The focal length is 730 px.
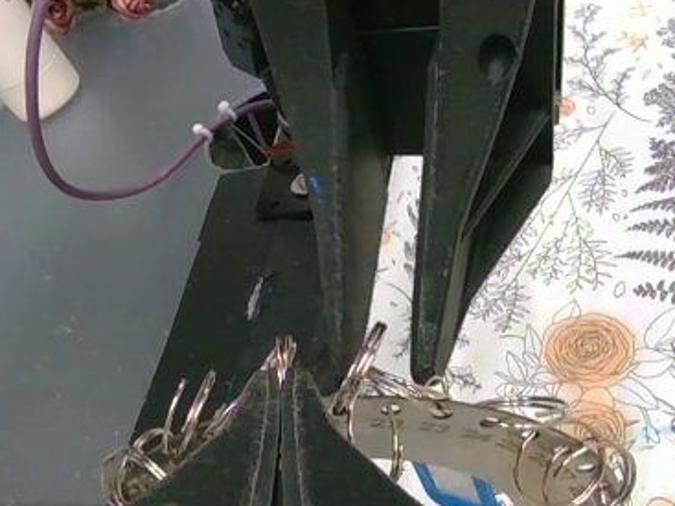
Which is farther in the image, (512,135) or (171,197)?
(171,197)

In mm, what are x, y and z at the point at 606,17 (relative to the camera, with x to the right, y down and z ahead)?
(173, -152, 487)

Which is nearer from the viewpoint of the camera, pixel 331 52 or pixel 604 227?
pixel 331 52

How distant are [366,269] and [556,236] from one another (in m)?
0.219

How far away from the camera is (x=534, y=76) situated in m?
0.193

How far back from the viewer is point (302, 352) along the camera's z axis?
394 millimetres

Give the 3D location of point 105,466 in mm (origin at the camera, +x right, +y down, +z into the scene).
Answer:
(-121, 111, 364)

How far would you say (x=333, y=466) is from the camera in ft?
0.297

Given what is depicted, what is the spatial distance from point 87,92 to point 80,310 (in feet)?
0.992

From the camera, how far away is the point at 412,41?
0.625ft

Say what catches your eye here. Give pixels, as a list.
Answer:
- keyring [284,354]

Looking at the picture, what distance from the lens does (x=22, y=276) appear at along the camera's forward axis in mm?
544

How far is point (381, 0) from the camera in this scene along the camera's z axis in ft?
0.600

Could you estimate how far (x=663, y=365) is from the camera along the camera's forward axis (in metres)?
0.319

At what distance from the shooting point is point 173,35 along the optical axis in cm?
71.8

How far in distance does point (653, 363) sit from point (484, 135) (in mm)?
201

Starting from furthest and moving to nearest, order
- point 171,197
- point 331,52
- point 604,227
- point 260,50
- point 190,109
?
point 190,109, point 171,197, point 260,50, point 604,227, point 331,52

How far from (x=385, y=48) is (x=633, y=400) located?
0.662 feet
